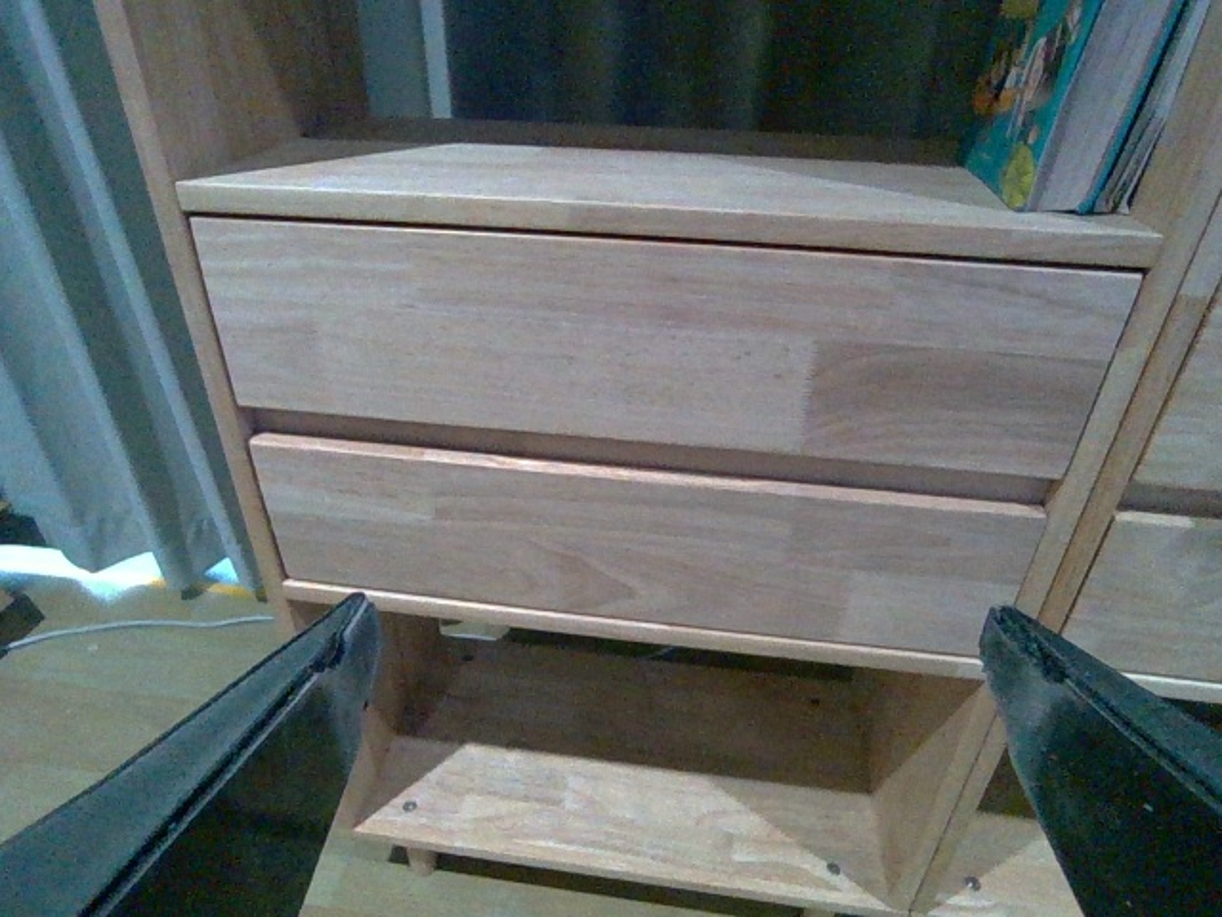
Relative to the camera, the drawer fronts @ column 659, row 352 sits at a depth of 45 centimetres.
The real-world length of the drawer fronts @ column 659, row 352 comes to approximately 54 centimetres.
